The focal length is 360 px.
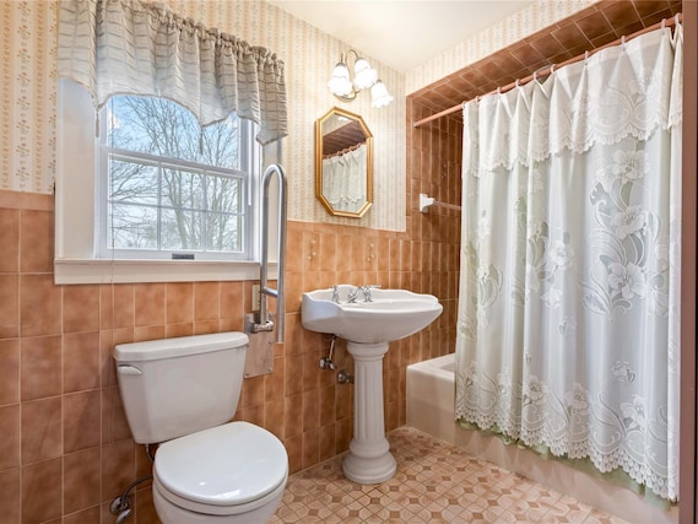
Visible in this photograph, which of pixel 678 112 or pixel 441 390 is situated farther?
pixel 441 390

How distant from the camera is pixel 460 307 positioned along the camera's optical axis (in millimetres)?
2021

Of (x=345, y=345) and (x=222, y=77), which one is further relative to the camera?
(x=345, y=345)

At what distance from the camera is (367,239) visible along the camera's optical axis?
2.10 metres

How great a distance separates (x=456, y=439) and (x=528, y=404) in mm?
534

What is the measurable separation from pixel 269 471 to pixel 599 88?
193 cm

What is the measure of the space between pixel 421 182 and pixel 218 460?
6.37ft

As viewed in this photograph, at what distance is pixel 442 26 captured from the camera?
1.86 meters

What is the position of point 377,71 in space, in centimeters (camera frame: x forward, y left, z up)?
(217, -17, 116)

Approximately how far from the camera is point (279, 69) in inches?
67.2

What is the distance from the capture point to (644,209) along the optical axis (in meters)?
1.37

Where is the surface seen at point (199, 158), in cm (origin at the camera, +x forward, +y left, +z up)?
(161, 66, 46)

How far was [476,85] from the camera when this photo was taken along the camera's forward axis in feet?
7.18

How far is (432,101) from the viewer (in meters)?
2.39

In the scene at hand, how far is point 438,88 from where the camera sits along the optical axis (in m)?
2.22

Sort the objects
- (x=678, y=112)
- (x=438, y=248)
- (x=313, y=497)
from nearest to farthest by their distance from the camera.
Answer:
(x=678, y=112), (x=313, y=497), (x=438, y=248)

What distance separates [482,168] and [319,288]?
1.10 m

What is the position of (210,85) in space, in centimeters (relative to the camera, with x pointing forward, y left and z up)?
(151, 57, 73)

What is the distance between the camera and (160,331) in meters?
1.42

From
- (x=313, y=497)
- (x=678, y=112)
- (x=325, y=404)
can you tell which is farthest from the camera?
(x=325, y=404)

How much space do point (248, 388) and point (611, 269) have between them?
64.9 inches

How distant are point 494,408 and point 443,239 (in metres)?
1.18

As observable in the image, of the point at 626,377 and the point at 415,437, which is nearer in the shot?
the point at 626,377
